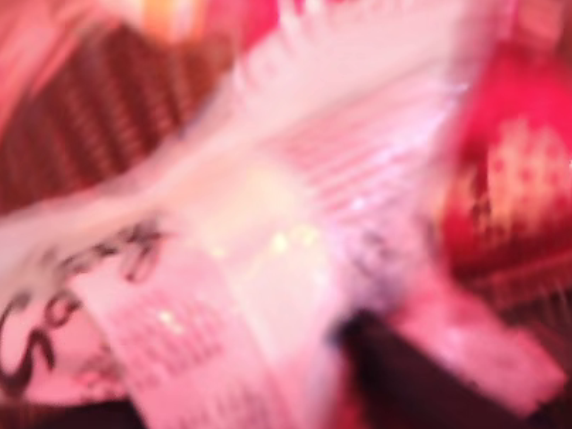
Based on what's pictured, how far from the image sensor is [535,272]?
0.15 meters

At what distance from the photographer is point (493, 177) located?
132 mm

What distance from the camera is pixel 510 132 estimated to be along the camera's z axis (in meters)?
0.13

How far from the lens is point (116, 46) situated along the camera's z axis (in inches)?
6.76

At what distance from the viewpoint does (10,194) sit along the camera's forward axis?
0.519ft

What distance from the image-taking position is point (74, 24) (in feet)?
0.56

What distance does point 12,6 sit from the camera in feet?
1.25

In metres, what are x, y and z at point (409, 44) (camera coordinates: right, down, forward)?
(0.025, -0.034, 0.128)

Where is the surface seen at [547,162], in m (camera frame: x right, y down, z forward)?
(0.052, -0.010, 0.130)

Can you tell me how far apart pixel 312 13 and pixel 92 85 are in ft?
0.24

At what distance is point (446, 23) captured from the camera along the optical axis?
130mm

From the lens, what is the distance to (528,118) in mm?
130

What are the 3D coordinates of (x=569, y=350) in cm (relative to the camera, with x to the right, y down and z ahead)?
(9.7, 4.7, 22.8)
